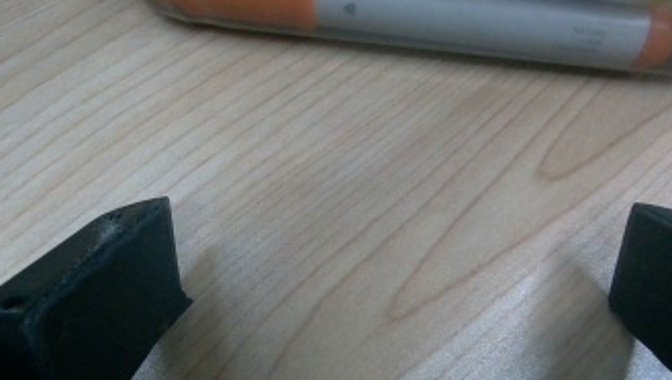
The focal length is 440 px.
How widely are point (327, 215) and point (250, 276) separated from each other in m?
0.023

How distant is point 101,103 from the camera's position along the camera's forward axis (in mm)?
121

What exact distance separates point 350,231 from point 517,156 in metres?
0.048

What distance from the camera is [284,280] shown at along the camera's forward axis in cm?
9.9

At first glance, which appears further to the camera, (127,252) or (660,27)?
(660,27)

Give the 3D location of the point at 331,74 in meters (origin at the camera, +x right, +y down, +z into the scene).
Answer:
(-0.001, -0.032, 0.124)

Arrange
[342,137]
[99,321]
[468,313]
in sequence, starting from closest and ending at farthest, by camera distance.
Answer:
[99,321], [468,313], [342,137]

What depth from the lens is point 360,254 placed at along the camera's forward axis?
3.98 inches

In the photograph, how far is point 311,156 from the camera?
11.3cm

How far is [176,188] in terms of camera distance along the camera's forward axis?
0.109 m

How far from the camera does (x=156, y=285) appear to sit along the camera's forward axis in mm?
80

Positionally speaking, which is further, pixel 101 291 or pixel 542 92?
pixel 542 92

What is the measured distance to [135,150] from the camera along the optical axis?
11.4 cm

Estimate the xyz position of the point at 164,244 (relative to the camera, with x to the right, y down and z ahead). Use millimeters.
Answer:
(-31, 10, 82)

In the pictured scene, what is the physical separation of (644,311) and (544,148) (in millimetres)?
50

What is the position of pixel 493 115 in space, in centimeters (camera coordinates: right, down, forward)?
(4.2, -2.0, 11.8)

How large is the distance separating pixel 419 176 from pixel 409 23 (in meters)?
0.040

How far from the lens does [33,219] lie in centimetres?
10.7

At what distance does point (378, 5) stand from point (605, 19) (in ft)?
0.185

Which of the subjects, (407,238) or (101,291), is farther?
(407,238)

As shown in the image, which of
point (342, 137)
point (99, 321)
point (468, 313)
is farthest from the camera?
point (342, 137)

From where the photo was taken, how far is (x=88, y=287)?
64 mm

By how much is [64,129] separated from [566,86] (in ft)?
0.444
